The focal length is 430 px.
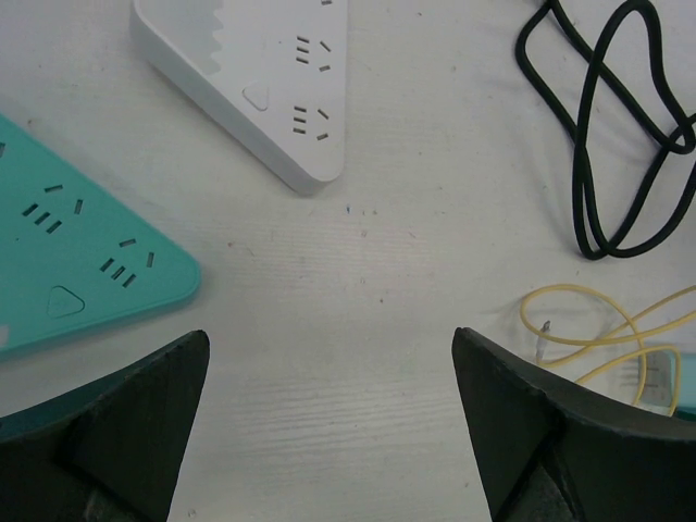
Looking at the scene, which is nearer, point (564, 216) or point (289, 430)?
point (289, 430)

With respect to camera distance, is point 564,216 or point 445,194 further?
point 564,216

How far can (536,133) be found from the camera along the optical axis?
324 millimetres

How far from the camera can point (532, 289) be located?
1.024ft

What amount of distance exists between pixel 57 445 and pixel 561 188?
34.4cm

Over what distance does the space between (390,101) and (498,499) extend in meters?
0.25

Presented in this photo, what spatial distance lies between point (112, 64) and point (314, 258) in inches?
6.37

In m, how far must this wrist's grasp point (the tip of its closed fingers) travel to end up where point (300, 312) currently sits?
0.12

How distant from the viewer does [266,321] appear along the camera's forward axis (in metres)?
0.26

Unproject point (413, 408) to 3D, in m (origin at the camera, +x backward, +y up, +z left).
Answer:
(-0.279, -0.095, -0.039)

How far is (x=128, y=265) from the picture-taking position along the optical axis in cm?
20.6

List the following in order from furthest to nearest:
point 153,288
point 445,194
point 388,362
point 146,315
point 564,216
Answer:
point 564,216
point 445,194
point 388,362
point 146,315
point 153,288

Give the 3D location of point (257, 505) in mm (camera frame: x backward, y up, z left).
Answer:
(-247, -141, 57)

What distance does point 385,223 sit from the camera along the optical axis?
28.3 cm

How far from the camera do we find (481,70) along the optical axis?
1.031ft

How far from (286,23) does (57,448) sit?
23.9 cm

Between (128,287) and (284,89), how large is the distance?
0.13m

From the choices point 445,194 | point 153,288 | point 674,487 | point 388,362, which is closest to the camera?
point 674,487

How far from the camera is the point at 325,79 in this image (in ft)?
0.82

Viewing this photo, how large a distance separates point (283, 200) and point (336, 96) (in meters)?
0.07

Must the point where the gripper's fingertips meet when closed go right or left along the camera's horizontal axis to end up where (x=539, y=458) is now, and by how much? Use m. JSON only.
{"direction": "right", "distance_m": 0.045}

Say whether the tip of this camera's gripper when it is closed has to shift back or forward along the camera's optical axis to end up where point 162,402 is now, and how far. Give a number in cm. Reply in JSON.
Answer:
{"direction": "back", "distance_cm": 3.9}

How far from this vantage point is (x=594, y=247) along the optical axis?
1.085 feet

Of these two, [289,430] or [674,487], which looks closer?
[674,487]

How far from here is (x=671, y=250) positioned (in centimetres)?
35.5

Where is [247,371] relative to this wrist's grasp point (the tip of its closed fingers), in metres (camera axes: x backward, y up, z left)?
(-0.102, -0.039, 0.056)

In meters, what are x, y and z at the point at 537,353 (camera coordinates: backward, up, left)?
(-0.310, -0.066, -0.134)
